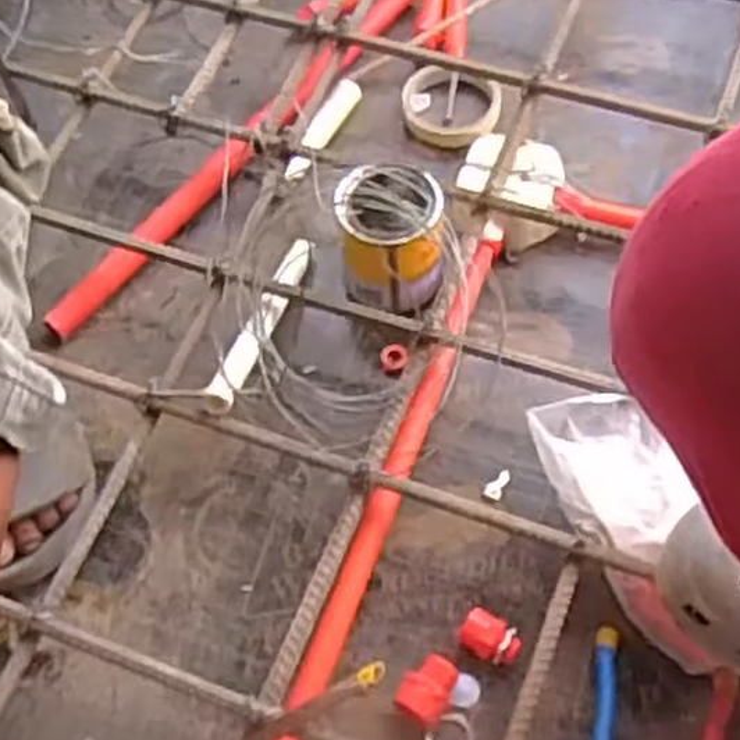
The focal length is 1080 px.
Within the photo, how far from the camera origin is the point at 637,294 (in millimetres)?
410

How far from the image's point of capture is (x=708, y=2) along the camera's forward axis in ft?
3.394

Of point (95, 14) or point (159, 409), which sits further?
point (95, 14)

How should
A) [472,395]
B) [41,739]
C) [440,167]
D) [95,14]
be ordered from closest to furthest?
[41,739] < [472,395] < [440,167] < [95,14]

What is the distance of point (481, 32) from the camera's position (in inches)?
43.01

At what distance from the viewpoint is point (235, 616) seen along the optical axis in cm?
79.6

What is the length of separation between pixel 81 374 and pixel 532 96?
0.469 meters

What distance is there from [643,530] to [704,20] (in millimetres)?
556

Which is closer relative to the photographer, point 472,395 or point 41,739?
point 41,739

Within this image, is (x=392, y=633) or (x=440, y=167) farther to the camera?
(x=440, y=167)

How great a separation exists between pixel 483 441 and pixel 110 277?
349mm

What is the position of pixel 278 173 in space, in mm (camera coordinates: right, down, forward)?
(-79, -170, 932)

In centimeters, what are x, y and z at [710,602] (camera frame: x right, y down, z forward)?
(21.0, 14.4, 66.6)

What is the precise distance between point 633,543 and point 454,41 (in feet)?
1.743

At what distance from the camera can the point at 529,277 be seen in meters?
0.905

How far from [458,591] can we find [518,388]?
176mm

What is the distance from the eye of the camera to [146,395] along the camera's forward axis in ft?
2.684

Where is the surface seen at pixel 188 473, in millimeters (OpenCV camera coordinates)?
(-143, 82, 852)

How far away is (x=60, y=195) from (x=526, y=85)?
1.523 feet

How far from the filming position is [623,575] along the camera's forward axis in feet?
2.409

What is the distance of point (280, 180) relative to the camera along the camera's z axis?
0.941 meters

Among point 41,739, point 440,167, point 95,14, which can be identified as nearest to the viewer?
point 41,739

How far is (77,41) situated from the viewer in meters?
1.117
